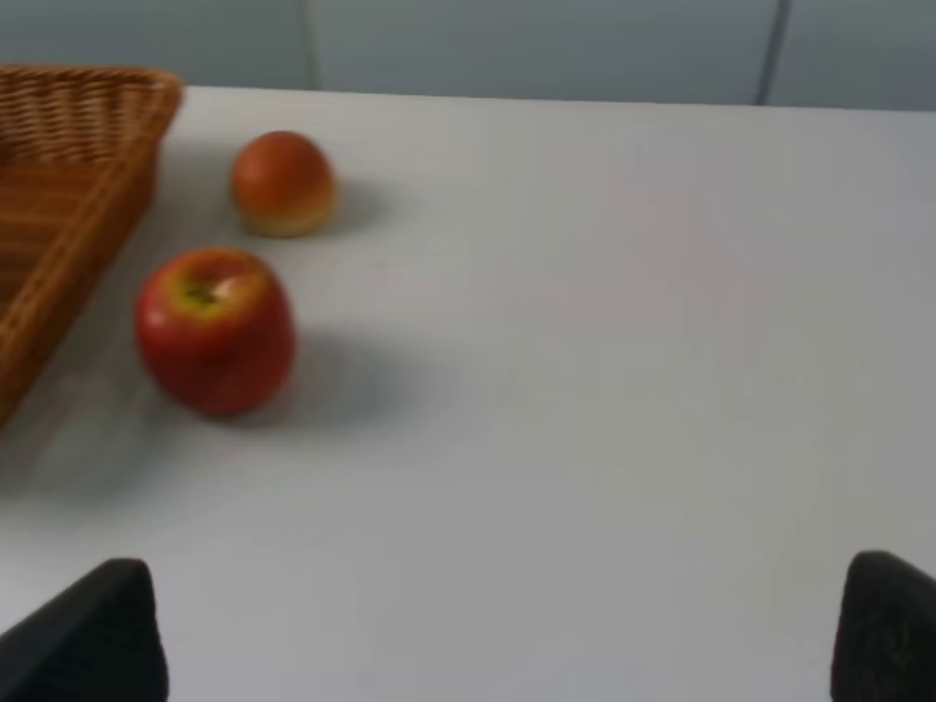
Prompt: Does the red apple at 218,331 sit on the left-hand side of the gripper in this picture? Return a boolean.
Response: true

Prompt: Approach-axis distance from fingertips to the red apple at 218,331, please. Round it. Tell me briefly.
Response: To be level with the red apple at 218,331, the gripper must still advance 30cm.

